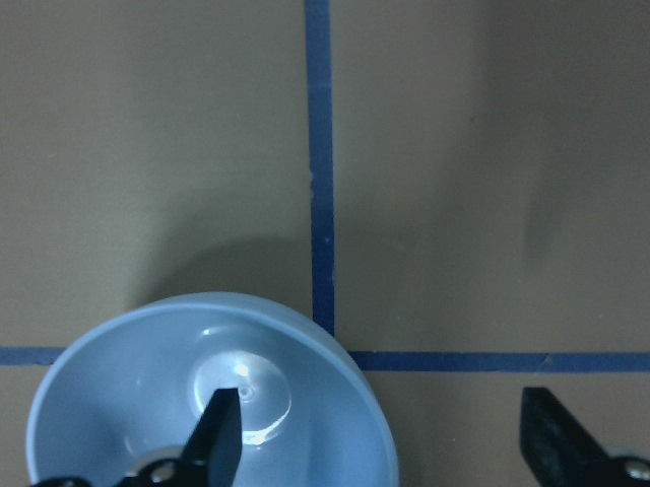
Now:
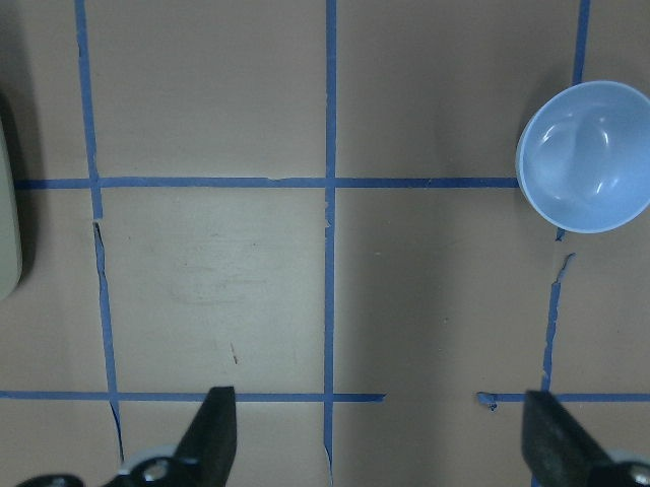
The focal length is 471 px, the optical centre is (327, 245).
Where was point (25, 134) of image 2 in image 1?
out of view
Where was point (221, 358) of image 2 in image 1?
out of view
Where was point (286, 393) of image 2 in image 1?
out of view
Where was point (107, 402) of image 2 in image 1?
out of view
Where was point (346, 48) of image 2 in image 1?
[353, 69]
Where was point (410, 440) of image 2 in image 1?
out of view
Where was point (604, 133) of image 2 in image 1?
out of view
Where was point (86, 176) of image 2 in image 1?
out of view
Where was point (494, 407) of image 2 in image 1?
out of view
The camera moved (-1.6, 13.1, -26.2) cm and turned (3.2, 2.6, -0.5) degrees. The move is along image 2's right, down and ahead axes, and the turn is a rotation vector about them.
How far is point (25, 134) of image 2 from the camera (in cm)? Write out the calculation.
In image 1: out of view, so can't triangulate
Depth by eye ≈ 47.8 cm
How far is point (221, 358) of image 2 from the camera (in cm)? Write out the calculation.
In image 1: out of view, so can't triangulate
Depth by eye ≈ 52.5 cm
